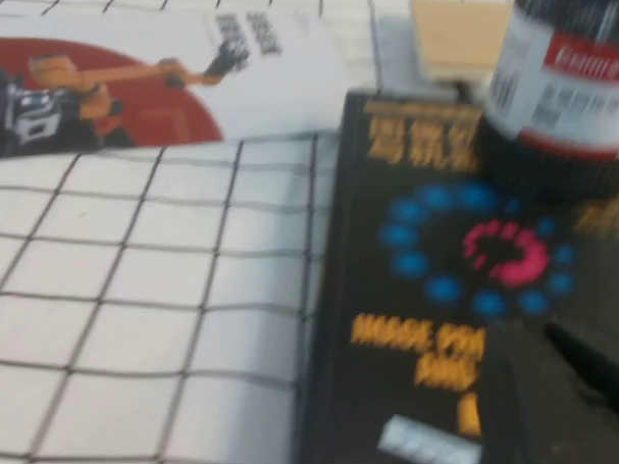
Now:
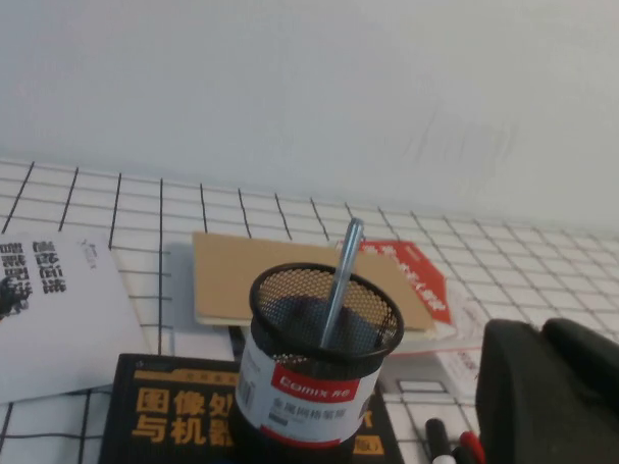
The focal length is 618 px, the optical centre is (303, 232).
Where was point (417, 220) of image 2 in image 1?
out of view
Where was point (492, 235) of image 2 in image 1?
out of view
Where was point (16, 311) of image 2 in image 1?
[238, 69]
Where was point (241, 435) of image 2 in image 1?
[490, 154]
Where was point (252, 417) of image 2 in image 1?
[511, 120]
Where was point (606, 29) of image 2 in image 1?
out of view
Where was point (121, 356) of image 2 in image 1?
[348, 94]
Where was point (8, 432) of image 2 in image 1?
[240, 164]
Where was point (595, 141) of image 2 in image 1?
out of view
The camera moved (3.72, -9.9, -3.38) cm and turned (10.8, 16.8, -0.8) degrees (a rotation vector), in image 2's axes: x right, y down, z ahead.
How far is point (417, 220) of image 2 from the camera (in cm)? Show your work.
In image 1: out of view, so can't triangulate
Depth by eye: about 82.7 cm
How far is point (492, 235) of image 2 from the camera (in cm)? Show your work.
In image 1: out of view, so can't triangulate
Depth by eye: about 84.0 cm
